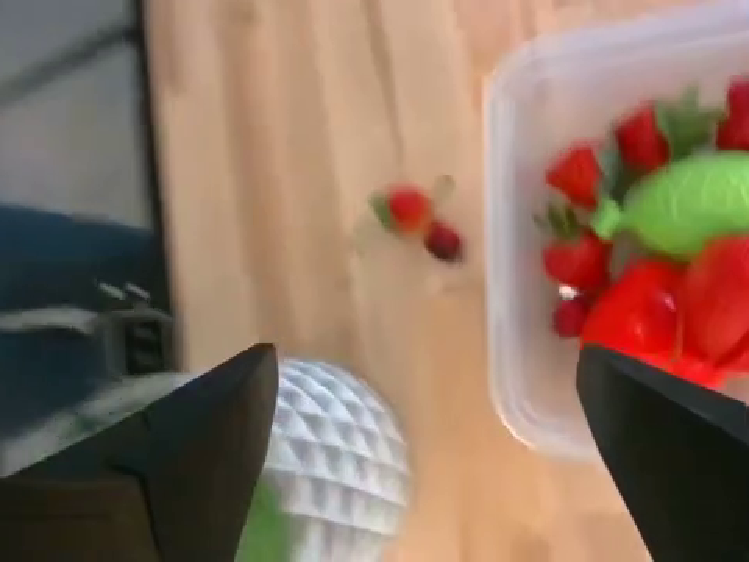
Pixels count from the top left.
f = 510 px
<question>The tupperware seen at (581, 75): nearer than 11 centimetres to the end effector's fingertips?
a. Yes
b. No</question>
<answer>b</answer>
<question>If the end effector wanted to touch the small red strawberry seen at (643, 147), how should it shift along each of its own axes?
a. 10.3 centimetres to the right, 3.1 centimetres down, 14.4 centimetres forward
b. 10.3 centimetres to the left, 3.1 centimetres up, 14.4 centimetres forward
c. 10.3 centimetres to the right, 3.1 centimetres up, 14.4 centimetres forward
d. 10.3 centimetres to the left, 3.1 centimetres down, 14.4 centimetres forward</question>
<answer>c</answer>
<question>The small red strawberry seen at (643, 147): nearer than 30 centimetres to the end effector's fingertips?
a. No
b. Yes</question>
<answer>b</answer>
